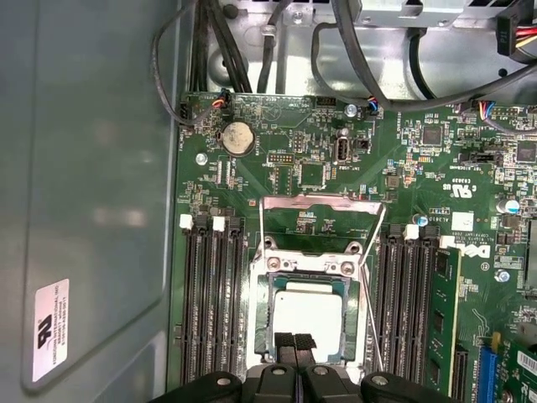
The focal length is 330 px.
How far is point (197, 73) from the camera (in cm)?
23.2
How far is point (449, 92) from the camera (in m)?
0.220
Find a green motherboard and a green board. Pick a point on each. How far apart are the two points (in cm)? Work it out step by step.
Green motherboard: at (306, 175), depth ~ 21.3 cm
Green board: at (414, 147), depth ~ 20.9 cm
Offset in the image plane ~ 7.0 cm
Depth offset = 21.3 - 20.9 = 0.4 cm
Distance = sqrt(offset in the image plane**2 + depth offset**2) = sqrt(7.0**2 + 0.4**2) = 7.0 cm
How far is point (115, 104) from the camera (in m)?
0.145
